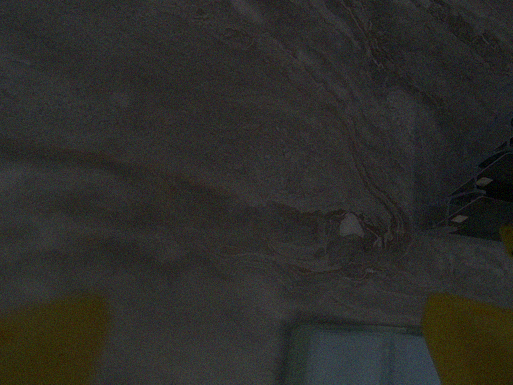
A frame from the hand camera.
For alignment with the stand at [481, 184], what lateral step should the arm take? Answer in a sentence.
The arm's lateral step to align the jaws with the stand at [481, 184] is 0.153 metres to the right.

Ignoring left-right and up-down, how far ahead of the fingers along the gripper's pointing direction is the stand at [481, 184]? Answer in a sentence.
The axial distance from the jaws to the stand at [481, 184] is 0.134 metres.

